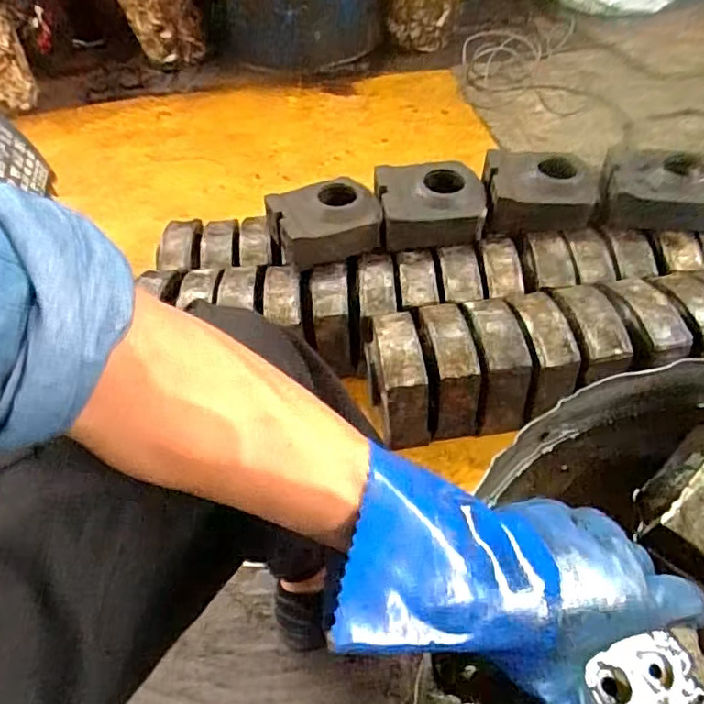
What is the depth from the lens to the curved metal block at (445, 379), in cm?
93.6
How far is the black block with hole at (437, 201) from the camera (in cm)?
106.5
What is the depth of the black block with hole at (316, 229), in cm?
106.7
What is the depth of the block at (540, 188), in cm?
105.0
